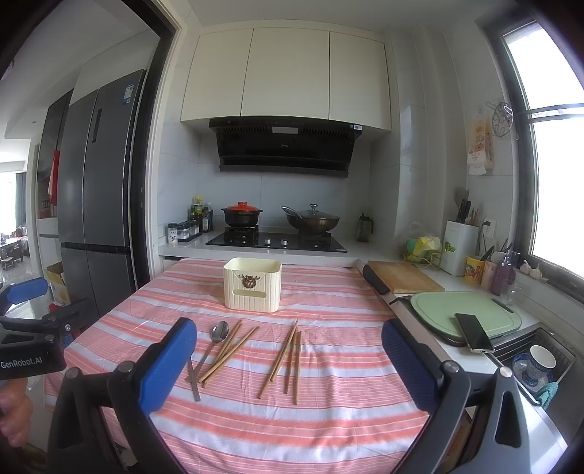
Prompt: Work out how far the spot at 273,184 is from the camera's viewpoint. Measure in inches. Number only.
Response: 61.1

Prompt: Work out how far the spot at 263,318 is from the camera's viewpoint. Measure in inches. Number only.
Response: 23.7

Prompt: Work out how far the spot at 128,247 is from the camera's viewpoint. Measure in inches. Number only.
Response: 39.5

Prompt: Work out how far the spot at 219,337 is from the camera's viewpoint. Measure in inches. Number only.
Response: 19.2

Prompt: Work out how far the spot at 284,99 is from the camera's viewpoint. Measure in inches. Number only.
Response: 41.7

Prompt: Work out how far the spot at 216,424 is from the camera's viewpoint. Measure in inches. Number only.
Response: 10.2

